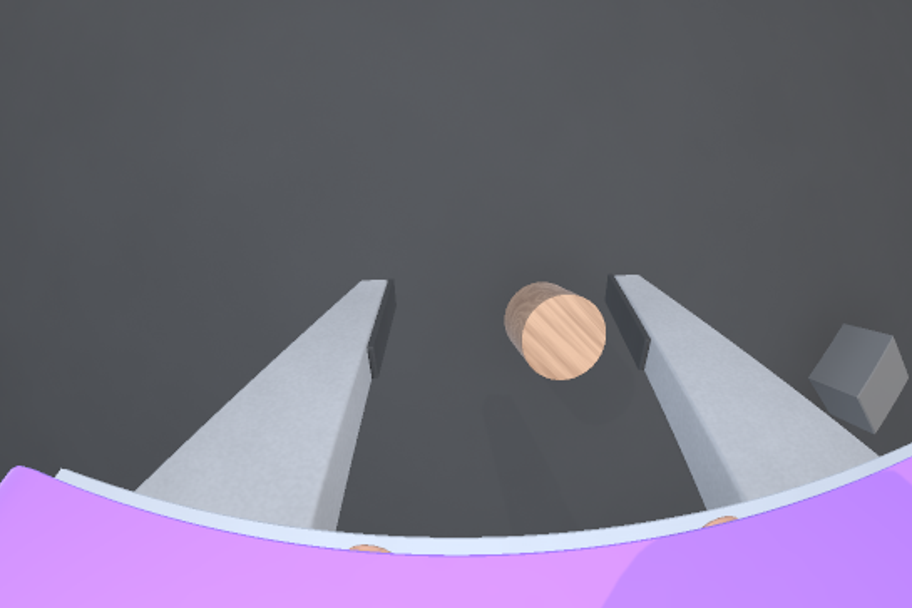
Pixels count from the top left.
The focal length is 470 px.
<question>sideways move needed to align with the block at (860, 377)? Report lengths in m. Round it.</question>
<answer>0.16m right.</answer>
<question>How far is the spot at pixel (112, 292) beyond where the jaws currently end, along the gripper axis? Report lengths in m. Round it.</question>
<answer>0.03m.</answer>
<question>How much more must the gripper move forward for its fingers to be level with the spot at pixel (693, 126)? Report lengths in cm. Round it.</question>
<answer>7cm.</answer>
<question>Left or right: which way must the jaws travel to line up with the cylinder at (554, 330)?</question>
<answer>Right.</answer>
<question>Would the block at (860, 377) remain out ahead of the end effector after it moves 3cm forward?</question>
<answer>No.</answer>
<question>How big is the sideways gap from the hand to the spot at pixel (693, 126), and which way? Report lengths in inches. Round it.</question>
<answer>3in right.</answer>
